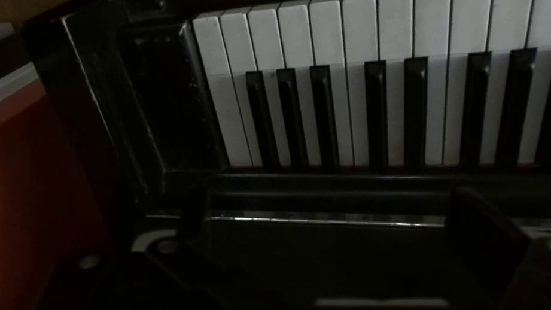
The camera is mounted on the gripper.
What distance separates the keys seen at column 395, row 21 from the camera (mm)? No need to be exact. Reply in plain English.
Somewhere near 315 mm.
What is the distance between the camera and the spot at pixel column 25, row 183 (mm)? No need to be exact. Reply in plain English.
The depth is 506 mm.
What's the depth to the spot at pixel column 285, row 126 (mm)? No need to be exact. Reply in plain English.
The camera is 377 mm from the spot at pixel column 285, row 126.
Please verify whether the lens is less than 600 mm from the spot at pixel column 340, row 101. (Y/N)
Y
